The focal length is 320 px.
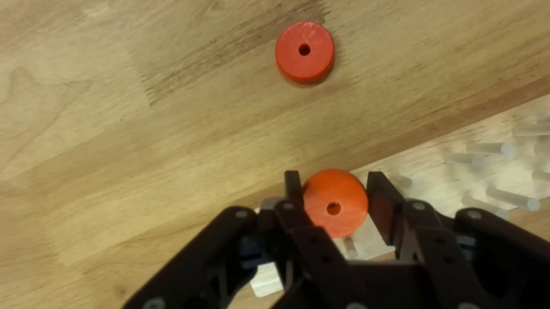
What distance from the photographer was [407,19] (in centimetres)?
19.7

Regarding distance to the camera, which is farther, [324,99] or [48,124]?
[48,124]

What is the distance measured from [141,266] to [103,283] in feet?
0.106

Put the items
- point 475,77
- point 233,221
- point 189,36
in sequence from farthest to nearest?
point 189,36
point 475,77
point 233,221

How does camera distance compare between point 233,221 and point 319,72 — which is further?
point 319,72

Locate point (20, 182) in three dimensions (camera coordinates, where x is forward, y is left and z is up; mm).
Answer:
(233, 188, -20)

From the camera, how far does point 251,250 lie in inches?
4.57

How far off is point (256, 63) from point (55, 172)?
16.5 cm

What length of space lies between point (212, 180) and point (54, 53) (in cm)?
14.7

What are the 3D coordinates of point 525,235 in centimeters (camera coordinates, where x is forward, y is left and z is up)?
(10.7, -8.4, -2.7)

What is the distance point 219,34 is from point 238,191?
0.349ft

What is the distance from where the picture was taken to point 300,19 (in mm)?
205

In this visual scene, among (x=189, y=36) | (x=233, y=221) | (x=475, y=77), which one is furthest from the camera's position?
(x=189, y=36)

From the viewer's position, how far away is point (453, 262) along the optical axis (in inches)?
3.45

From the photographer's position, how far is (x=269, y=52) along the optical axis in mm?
208

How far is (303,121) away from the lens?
20.7cm

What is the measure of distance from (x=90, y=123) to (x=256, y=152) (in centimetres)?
12.1

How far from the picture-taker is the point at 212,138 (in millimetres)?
215

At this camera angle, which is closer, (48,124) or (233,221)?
(233,221)

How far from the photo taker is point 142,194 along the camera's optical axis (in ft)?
0.726

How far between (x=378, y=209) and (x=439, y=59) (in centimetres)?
11.0

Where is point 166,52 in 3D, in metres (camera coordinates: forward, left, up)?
(0.217, 0.076, 0.072)

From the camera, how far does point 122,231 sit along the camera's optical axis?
224 millimetres
